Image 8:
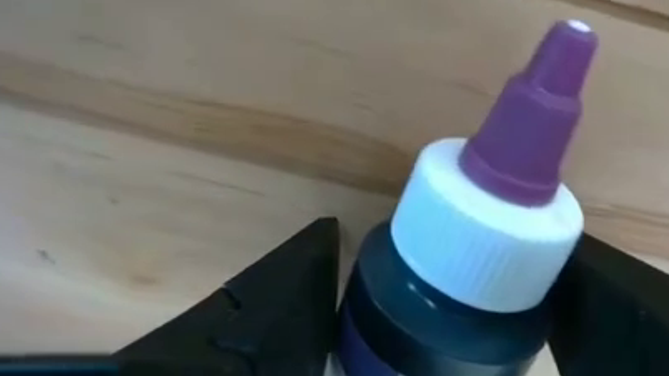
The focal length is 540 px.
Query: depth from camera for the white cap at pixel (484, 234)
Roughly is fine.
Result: 7 centimeters
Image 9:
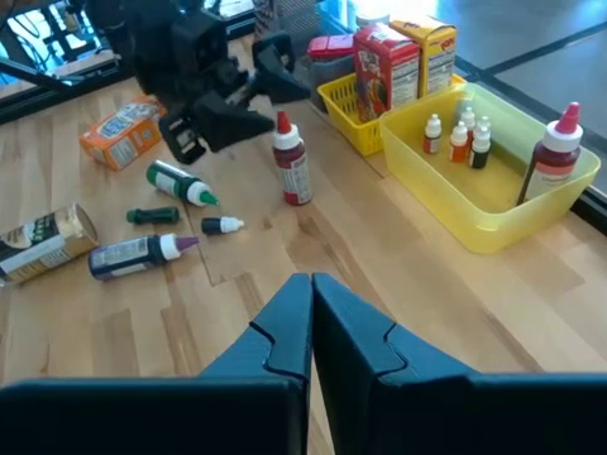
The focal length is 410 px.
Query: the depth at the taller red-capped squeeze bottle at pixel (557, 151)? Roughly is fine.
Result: 36 centimeters
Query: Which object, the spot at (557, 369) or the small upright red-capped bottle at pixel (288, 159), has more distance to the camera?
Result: the small upright red-capped bottle at pixel (288, 159)
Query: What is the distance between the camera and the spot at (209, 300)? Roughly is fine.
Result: 41 centimeters
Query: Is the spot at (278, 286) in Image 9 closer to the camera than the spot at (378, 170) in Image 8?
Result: nope
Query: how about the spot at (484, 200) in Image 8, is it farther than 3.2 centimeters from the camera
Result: yep
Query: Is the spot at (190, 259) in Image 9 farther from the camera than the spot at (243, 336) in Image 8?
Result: yep
